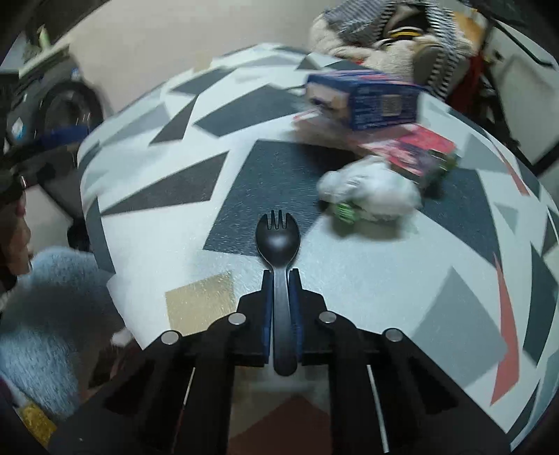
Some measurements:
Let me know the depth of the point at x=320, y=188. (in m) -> 0.150 m
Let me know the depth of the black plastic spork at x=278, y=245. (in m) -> 0.138 m
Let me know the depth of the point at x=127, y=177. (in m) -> 0.196 m
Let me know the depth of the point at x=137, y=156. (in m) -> 0.214 m
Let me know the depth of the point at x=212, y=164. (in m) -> 0.192 m
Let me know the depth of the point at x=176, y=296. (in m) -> 0.128 m
